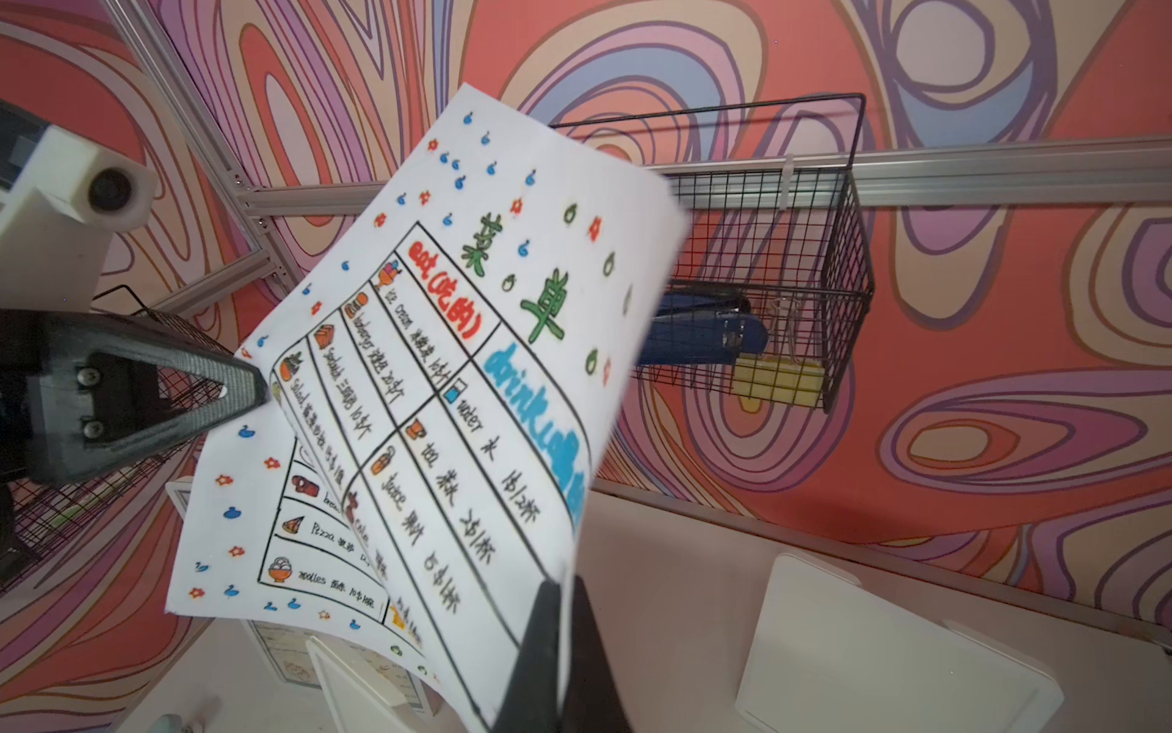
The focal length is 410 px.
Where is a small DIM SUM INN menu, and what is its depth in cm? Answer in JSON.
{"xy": [384, 523], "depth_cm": 13.9}
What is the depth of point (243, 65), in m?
0.526
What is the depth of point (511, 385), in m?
0.136
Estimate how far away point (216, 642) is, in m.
0.594
